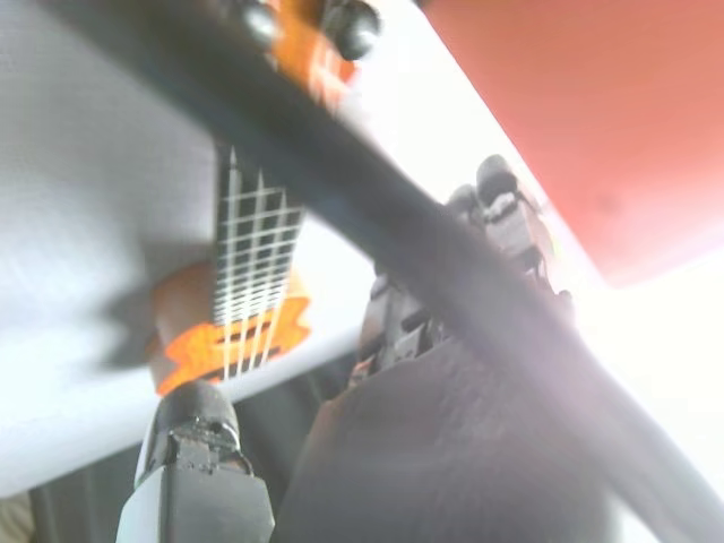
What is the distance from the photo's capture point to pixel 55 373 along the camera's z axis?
0.226 metres

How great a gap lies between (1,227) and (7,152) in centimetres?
3.5

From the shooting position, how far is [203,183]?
148 mm

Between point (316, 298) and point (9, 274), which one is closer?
point (9, 274)

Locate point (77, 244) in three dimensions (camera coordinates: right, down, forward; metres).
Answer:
(-0.119, -0.014, 0.141)

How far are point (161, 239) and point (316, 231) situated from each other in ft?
0.305

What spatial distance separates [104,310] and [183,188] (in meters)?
0.100

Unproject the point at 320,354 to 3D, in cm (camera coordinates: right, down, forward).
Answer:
(-11.0, 12.9, 64.6)

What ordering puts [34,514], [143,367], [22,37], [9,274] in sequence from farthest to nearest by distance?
[34,514] → [143,367] → [9,274] → [22,37]

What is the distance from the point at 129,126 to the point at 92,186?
0.029 metres

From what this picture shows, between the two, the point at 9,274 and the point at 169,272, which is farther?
the point at 169,272

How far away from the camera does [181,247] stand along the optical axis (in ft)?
0.589

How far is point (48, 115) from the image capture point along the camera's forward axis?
3.69 inches

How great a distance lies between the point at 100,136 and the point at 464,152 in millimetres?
192

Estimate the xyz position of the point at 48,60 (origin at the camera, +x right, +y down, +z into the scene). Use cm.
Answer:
(-7.8, -5.2, 8.3)

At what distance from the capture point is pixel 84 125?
0.333 ft

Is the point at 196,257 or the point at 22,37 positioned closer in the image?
the point at 22,37

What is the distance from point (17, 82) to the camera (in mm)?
83

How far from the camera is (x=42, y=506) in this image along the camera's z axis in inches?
23.50

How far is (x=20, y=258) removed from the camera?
13.3 centimetres

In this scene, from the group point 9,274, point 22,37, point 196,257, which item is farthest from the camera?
point 196,257

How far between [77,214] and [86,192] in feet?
0.039

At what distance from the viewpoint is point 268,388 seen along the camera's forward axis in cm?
66.8
